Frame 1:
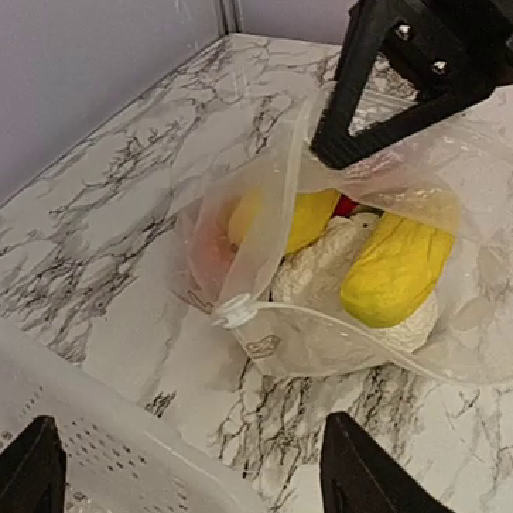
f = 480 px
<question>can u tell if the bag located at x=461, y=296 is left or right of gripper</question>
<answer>Right</answer>
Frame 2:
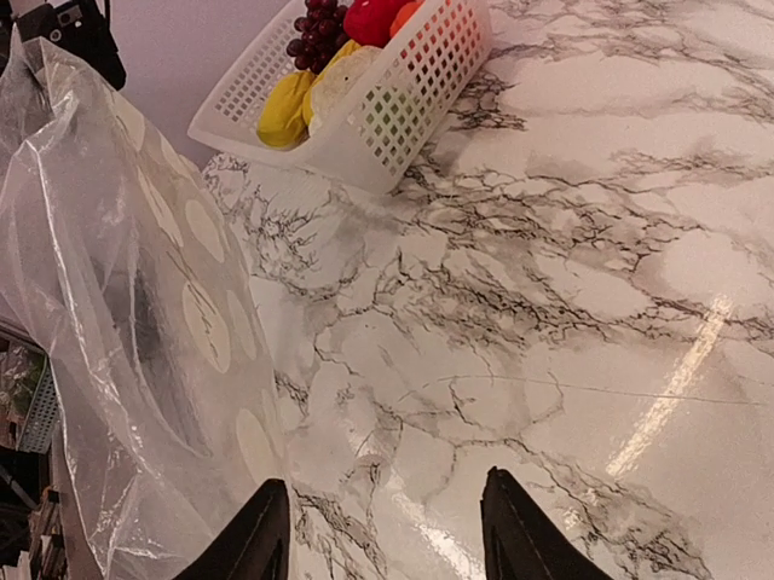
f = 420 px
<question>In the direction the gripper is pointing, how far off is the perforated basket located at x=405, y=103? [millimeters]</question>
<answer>Around 256 mm</answer>
